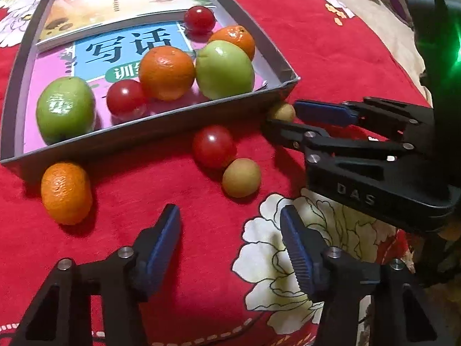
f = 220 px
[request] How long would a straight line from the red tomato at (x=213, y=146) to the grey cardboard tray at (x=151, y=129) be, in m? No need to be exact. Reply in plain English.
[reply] The real-world distance between the red tomato at (x=213, y=146) and the grey cardboard tray at (x=151, y=129) is approximately 0.04 m.
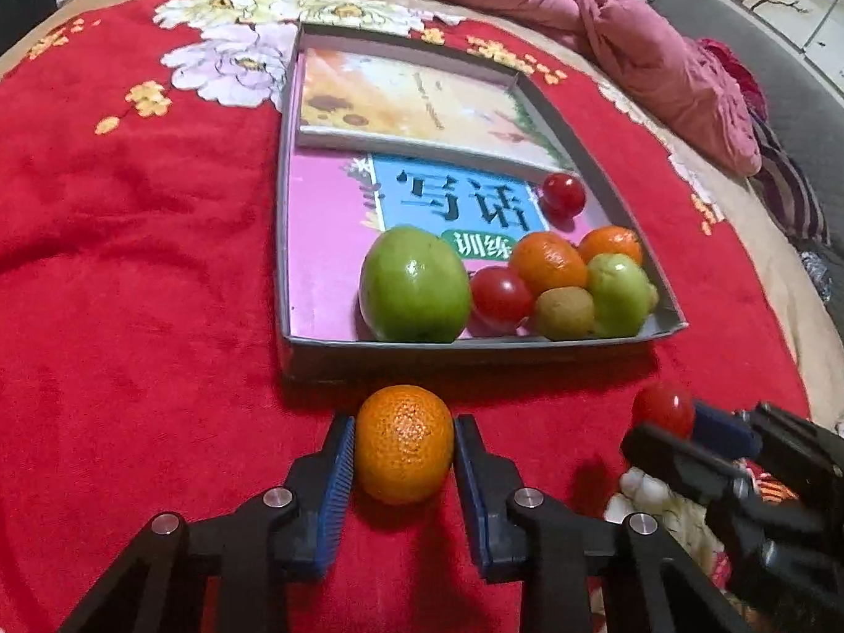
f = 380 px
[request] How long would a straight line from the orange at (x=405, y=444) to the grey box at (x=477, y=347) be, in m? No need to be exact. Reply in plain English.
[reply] The real-world distance between the orange at (x=405, y=444) and the grey box at (x=477, y=347) is approximately 0.05 m.
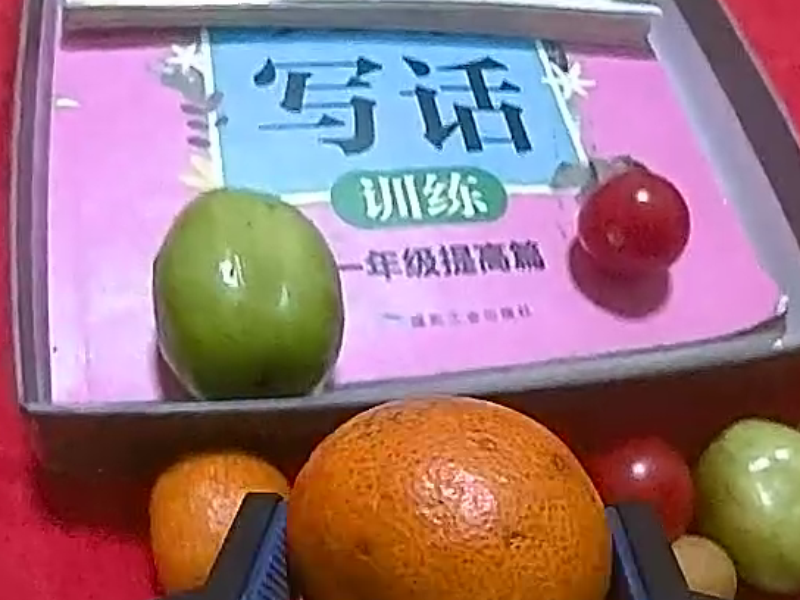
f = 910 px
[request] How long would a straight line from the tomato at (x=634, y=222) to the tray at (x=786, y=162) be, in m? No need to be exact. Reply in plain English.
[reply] The real-world distance between the tomato at (x=634, y=222) and the tray at (x=786, y=162) is approximately 0.07 m.
